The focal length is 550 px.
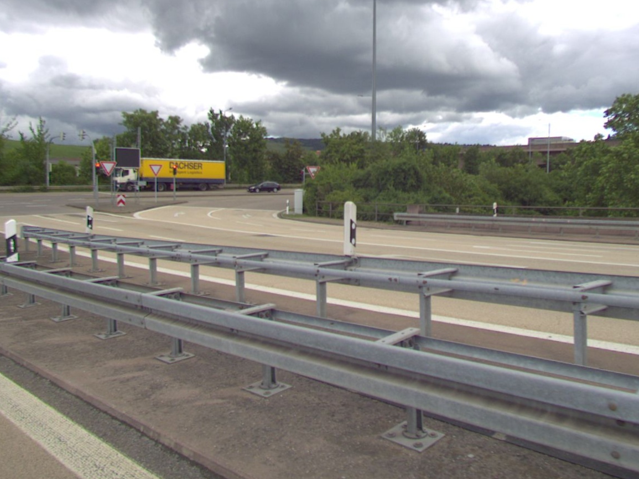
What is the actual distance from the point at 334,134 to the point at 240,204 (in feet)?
35.3

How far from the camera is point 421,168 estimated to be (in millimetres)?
35861

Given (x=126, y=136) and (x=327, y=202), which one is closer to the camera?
(x=327, y=202)

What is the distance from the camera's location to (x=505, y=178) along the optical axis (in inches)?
2710

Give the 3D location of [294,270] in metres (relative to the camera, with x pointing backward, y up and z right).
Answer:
(-6.63, -0.35, -0.29)

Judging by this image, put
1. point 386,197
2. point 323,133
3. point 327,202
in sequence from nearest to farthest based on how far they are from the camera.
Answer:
point 386,197 → point 327,202 → point 323,133

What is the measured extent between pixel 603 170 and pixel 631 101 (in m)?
8.24

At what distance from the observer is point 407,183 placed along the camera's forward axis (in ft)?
112

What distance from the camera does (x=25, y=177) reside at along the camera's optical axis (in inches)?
2554

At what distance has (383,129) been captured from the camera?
57.0 m

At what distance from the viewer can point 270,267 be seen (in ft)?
23.1

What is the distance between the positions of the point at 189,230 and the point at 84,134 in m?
38.2

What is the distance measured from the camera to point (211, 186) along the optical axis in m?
74.9

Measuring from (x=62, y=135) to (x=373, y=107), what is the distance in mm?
34978

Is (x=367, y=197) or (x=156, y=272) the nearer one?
(x=156, y=272)

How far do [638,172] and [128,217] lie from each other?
127 ft

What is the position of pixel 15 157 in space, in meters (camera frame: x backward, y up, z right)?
(-64.33, 9.26, -34.91)

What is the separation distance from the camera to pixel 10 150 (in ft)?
260

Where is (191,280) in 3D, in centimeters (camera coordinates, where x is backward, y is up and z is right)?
(-884, -62, -201)

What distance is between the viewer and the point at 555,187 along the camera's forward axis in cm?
7202

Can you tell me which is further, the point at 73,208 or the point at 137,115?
the point at 137,115

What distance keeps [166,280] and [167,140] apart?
70127 millimetres

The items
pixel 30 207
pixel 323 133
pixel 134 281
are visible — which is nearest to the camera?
pixel 134 281
